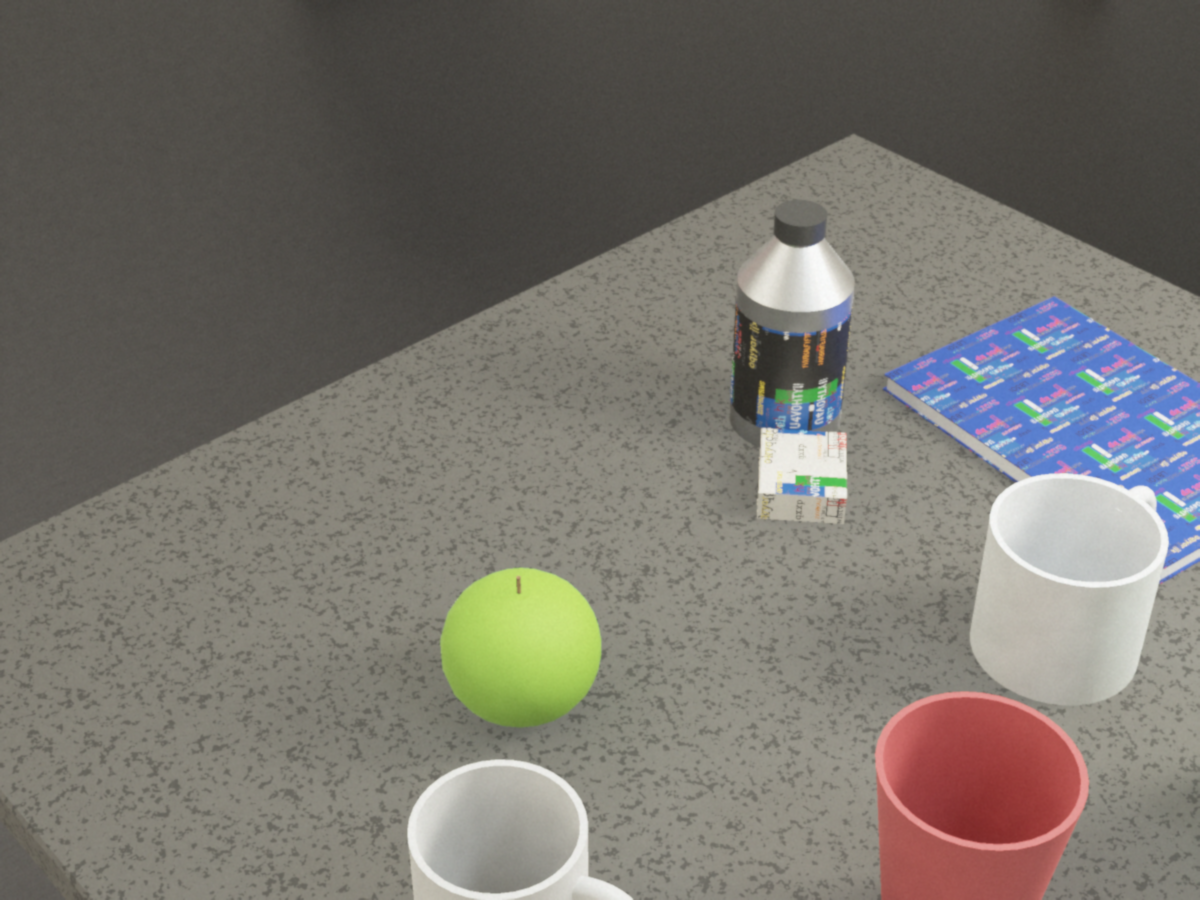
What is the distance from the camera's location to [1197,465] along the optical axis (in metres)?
1.07

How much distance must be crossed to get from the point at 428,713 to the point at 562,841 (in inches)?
6.33

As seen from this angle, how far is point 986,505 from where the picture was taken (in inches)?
41.62

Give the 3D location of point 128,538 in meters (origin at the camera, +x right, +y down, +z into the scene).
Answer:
(-0.269, 0.050, 1.033)

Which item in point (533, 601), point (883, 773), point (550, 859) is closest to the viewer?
point (883, 773)

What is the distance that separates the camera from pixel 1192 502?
3.414 ft

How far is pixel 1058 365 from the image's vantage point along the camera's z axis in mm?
1148

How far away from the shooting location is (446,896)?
725mm

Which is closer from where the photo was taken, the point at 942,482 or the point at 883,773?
the point at 883,773

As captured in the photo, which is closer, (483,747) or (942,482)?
(483,747)

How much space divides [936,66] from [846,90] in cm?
20.3

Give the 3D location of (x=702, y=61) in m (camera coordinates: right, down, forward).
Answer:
(0.191, -0.724, 3.380)

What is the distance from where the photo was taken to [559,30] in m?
3.48

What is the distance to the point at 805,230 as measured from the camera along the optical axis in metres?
1.02

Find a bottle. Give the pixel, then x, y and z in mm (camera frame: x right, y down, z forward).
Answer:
[791,329], at (110, -69, 1042)

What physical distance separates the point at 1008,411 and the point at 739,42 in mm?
2452

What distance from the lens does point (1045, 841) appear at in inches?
28.49

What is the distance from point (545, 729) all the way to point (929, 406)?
13.66 inches

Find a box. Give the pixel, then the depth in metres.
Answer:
(802, 476), 1.045 metres
